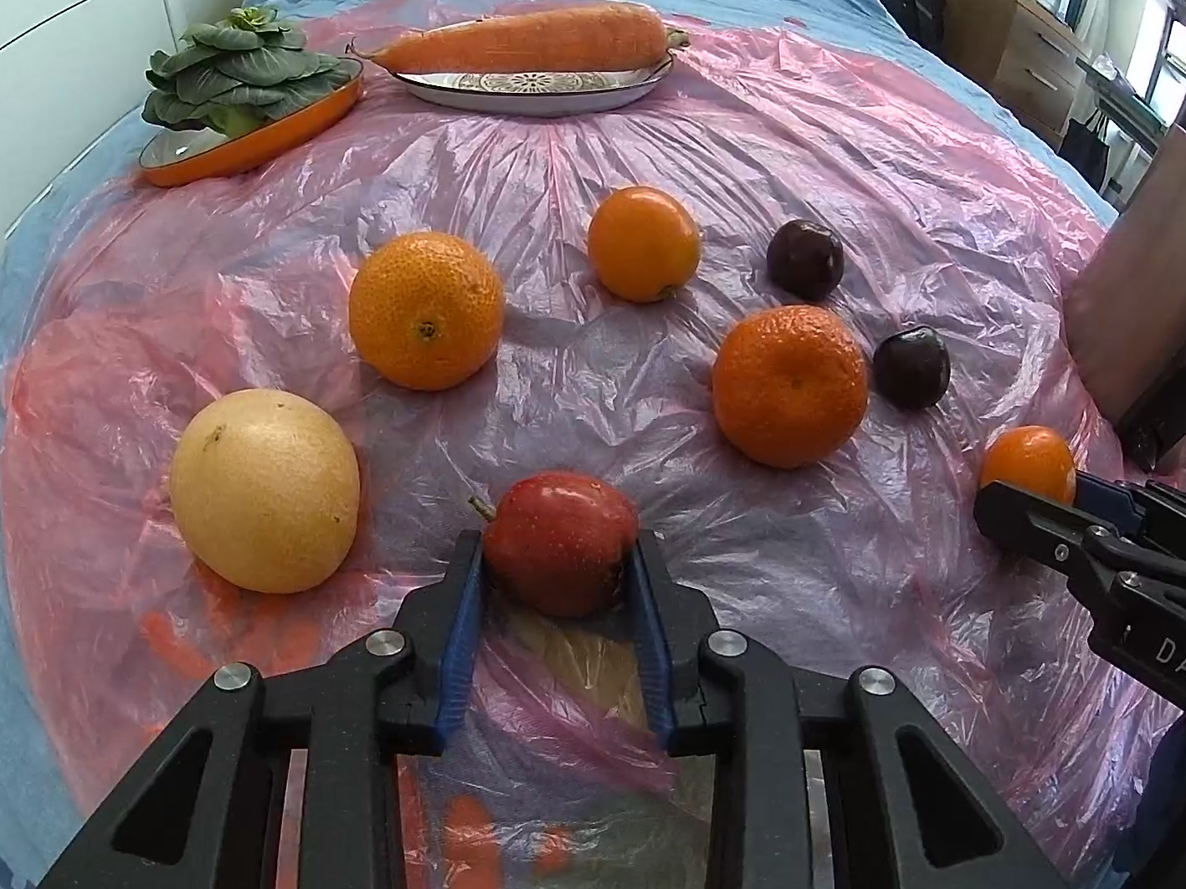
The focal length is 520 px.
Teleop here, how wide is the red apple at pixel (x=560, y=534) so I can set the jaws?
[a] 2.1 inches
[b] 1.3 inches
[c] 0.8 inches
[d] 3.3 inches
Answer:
[b] 1.3 inches
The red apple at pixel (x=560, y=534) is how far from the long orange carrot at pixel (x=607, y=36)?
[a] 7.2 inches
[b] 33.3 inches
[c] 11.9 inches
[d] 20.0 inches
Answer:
[c] 11.9 inches
